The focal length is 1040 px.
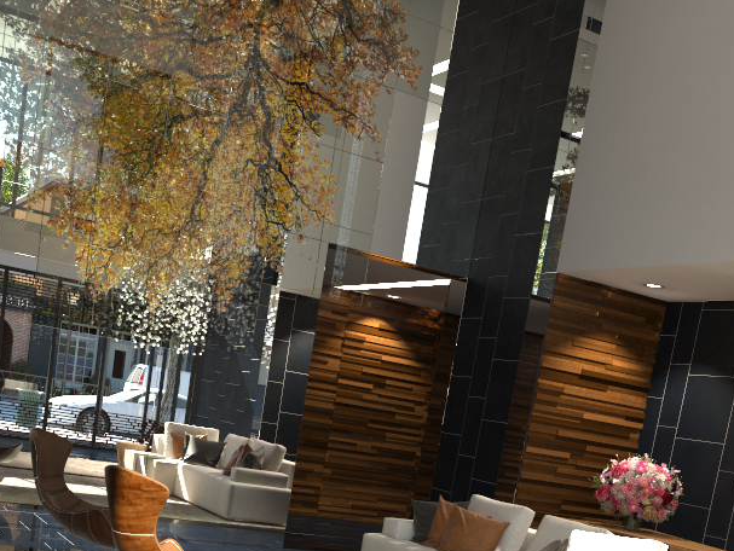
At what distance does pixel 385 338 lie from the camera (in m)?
13.5

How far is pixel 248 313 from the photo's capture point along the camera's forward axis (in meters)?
8.49

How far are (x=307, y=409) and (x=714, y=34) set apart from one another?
6416mm

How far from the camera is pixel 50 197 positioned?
7.83 m

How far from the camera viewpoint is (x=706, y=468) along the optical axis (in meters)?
8.98

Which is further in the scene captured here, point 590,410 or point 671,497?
point 590,410

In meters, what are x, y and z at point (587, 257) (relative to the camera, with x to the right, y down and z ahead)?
(1.82, -0.13, 9.05)

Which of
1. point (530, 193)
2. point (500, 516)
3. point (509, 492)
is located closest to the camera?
point (500, 516)

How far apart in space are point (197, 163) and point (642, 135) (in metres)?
3.45

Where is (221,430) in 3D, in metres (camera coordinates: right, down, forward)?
(-1.29, 1.33, 9.30)

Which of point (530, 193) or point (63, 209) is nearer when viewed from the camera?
point (63, 209)

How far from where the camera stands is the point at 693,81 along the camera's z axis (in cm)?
848

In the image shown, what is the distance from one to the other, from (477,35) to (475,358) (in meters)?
2.91

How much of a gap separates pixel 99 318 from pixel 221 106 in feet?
5.99

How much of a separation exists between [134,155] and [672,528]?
17.8ft

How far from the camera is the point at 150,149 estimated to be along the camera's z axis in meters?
8.20

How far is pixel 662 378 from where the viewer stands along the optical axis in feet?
31.9

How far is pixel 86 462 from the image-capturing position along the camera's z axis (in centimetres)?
872

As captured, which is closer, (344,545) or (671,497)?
(671,497)

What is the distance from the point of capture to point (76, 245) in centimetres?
881

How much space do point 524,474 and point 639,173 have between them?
102 inches

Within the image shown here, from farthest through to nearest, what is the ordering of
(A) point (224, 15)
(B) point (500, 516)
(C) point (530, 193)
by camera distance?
1. (C) point (530, 193)
2. (A) point (224, 15)
3. (B) point (500, 516)

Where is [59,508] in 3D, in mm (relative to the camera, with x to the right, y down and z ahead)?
(-1973, 1437, 6565)
